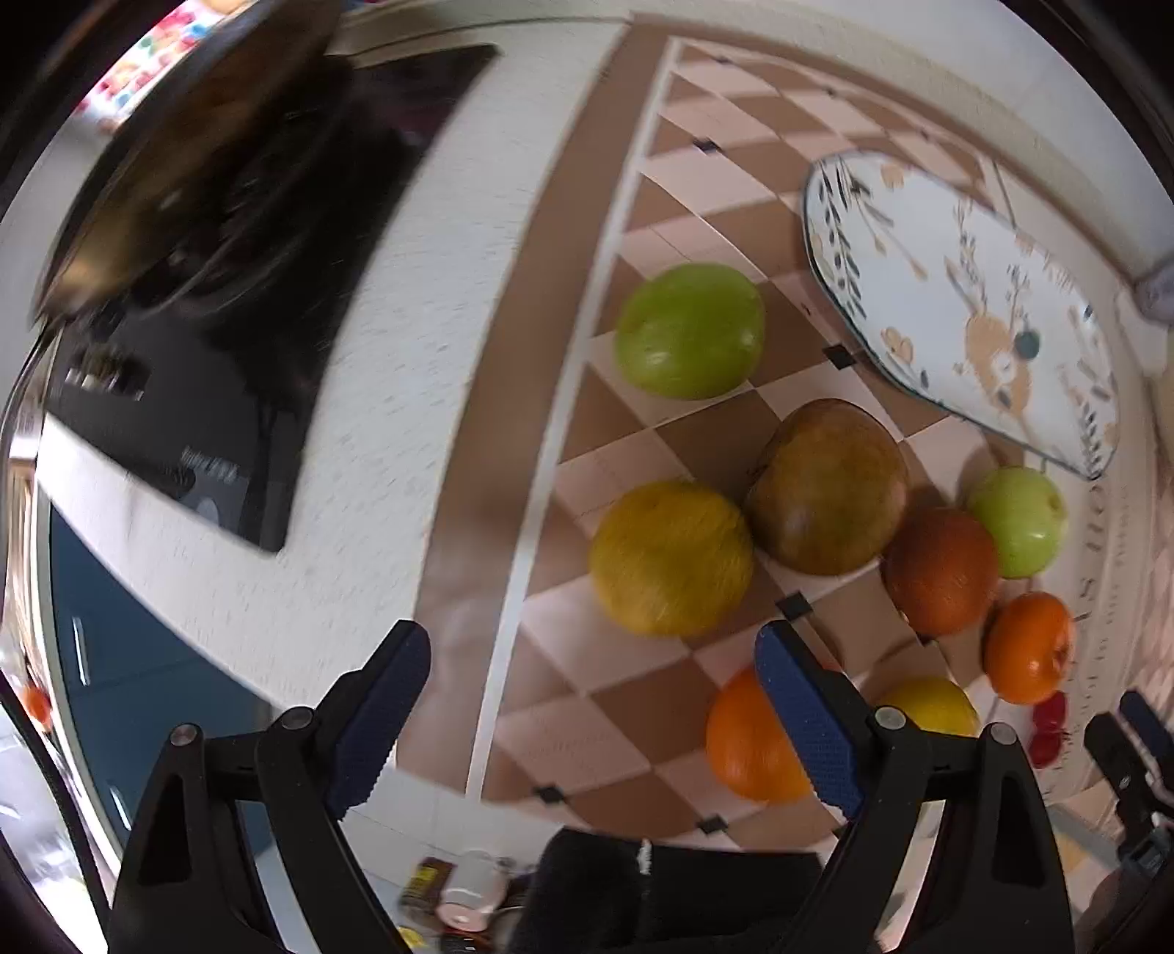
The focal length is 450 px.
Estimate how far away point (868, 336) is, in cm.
15.5
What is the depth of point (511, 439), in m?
0.179
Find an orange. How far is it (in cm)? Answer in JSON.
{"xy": [749, 742], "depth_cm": 13.0}
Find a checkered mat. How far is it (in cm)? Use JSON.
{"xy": [639, 705], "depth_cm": 16.9}
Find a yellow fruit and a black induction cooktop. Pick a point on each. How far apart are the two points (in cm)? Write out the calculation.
Yellow fruit: pixel (672, 558), depth: about 13.1 cm
Black induction cooktop: pixel (243, 353), depth: about 19.1 cm
Offset across the image: about 24.5 cm
Depth offset = 19.1 - 13.1 = 6.0 cm
Distance = sqrt(offset across the image^2 + depth offset^2) = sqrt(24.5^2 + 6.0^2) = 25.2 cm
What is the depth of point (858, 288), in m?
0.162
